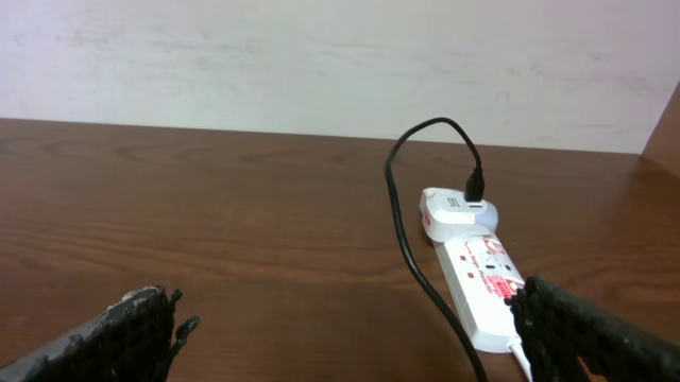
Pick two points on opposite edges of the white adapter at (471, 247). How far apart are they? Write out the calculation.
Physical size ≈ 15.7 cm
Endpoints: (449, 190), (511, 350)
Size in the image = sqrt((511 - 449)^2 + (350 - 190)^2) = 172 px
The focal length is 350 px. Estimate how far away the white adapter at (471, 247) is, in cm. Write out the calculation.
Depth = focal length * physical size / size in the image = 350 * 15.7 / 172 = 31.9 cm
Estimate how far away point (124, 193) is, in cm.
43.5
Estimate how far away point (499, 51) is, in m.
0.55
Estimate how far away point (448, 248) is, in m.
0.34
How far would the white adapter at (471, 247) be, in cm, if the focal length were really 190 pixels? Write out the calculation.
Depth = focal length * physical size / size in the image = 190 * 15.7 / 172 = 17.3 cm
